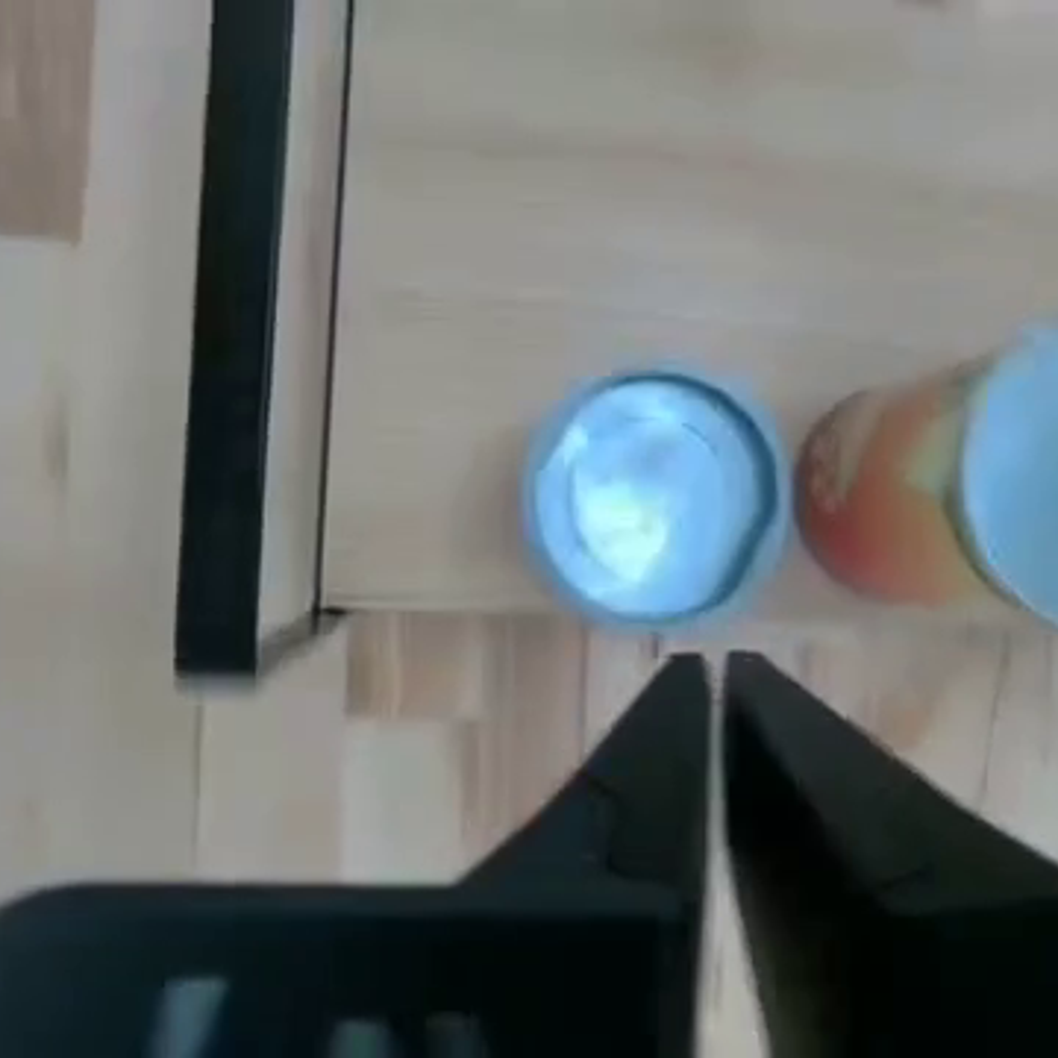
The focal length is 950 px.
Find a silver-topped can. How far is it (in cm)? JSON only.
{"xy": [653, 486], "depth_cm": 21.8}
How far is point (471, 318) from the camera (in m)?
0.261
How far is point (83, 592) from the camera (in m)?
0.282
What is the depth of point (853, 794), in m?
0.070
